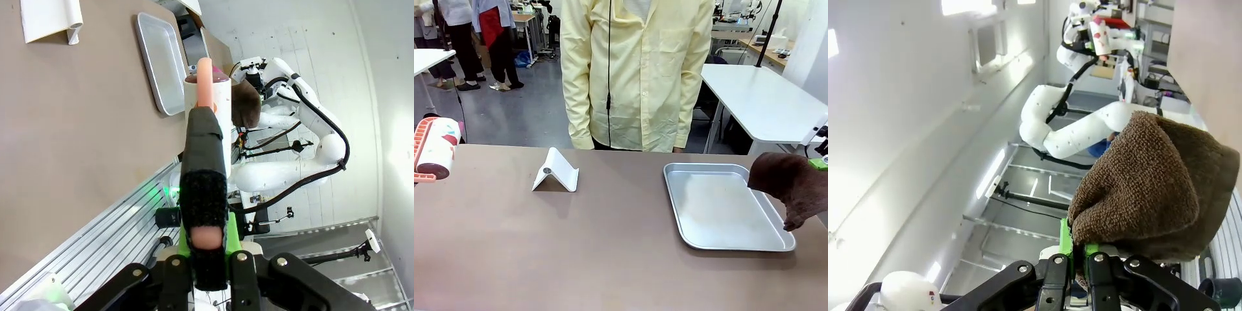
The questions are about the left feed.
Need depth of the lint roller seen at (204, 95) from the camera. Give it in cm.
The camera is 16.3 centimetres from the lint roller seen at (204, 95).
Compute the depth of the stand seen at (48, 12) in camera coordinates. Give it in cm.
That's 34.6 centimetres.
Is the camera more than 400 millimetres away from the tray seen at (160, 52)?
Yep
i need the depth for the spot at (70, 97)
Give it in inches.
17.6 inches or so.
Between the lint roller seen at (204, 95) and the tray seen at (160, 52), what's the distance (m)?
~0.808 metres
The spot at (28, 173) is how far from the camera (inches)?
13.1 inches.
